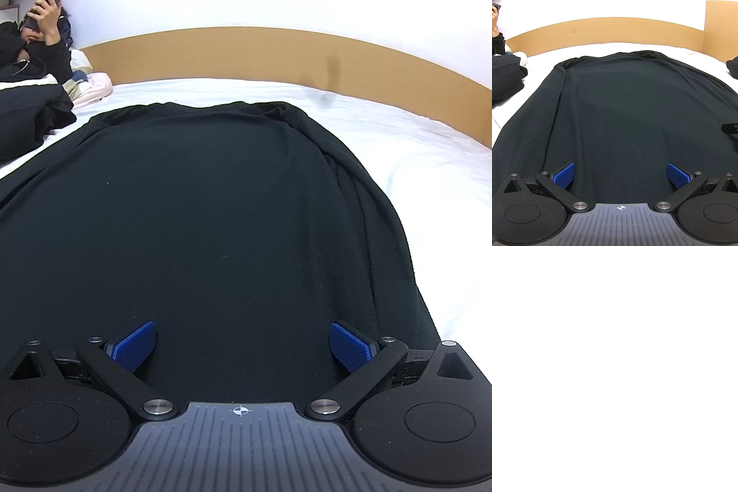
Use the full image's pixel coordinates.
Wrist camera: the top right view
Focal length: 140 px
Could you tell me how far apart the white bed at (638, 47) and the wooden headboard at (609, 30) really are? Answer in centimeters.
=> Roughly 24.0 centimetres.
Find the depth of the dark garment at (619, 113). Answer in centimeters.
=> About 21.1 centimetres from the camera.
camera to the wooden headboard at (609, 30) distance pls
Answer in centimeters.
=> Close to 78.6 centimetres.
